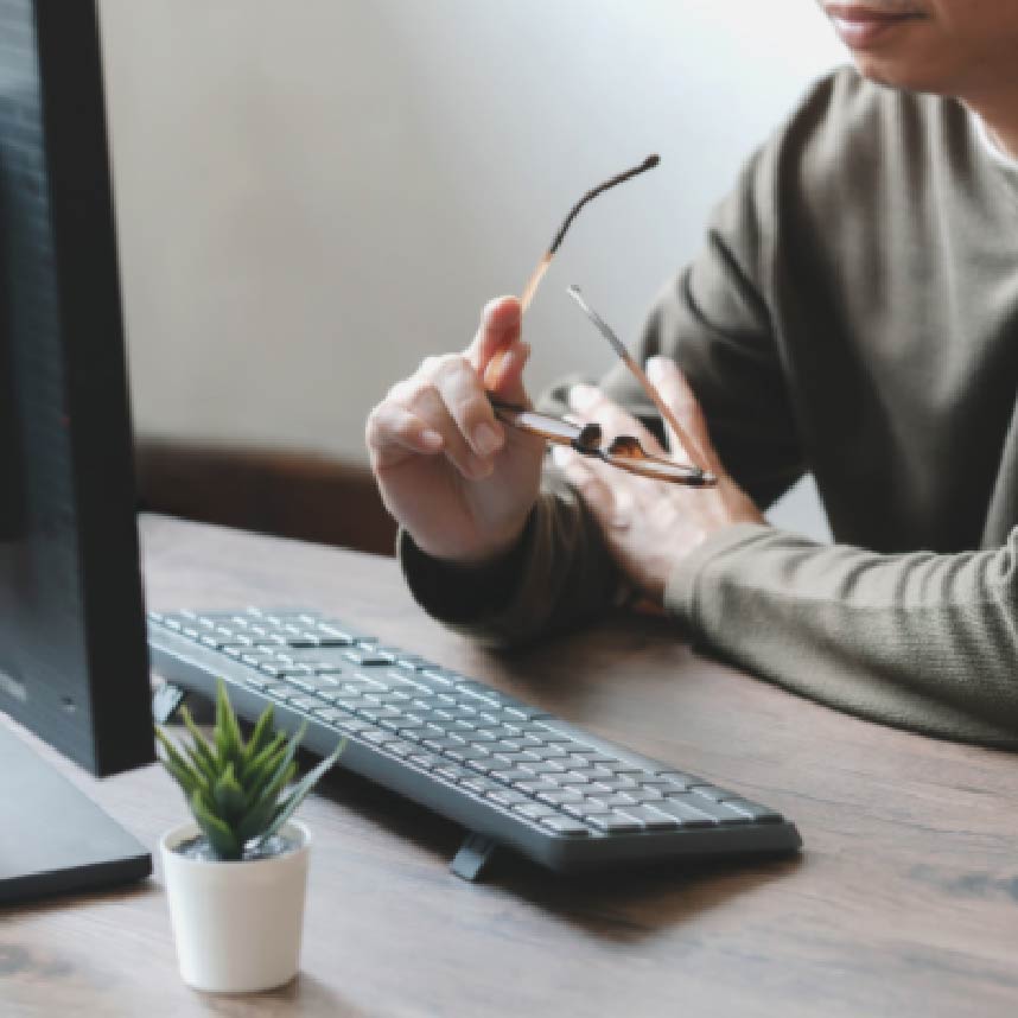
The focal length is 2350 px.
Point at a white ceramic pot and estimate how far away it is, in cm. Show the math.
Position in the image: (236, 915)
Opposite edges: (196, 825), (249, 992)
Size in pixels = sqrt((249 - 196)^2 + (992 - 825)^2) = 175 px
Actual size ≈ 6.6 cm
Distance from the camera = focal length * actual size / size in pixels = 2350 * 6.6 / 175 = 88.6 cm
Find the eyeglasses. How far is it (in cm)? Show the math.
Position in the image: (592, 433)
Opposite edges: (566, 217), (630, 471)
Size in pixels = sqrt((630 - 566)^2 + (471 - 217)^2) = 262 px
Actual size ≈ 13.1 cm
Distance from the camera = focal length * actual size / size in pixels = 2350 * 13.1 / 262 = 117.5 cm
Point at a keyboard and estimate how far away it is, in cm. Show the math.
Position in the image: (462, 745)
Opposite edges: (148, 622), (794, 850)
Size in pixels = sqrt((794 - 148)^2 + (850 - 622)^2) = 685 px
Actual size ≈ 31.1 cm
Distance from the camera = focal length * actual size / size in pixels = 2350 * 31.1 / 685 = 106.7 cm
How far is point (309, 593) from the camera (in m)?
1.474
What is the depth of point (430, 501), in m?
1.326
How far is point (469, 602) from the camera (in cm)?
135.3
